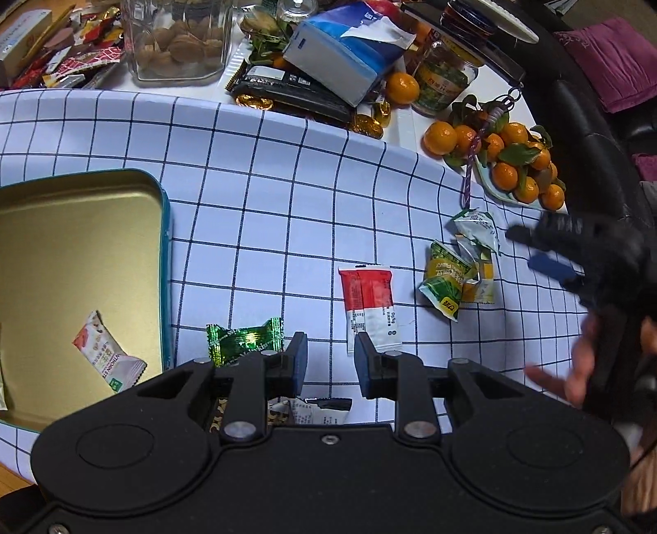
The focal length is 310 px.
| teal-rimmed gold tin pixel | [164, 255] |
| more distant of the spot at pixel [274, 63] / the spot at pixel [109, 265] | spot at pixel [274, 63] |
| checked cloth pixel | [267, 197] |
| the spot at pixel [122, 146] vs the spot at pixel [348, 119] farther | spot at pixel [348, 119] |
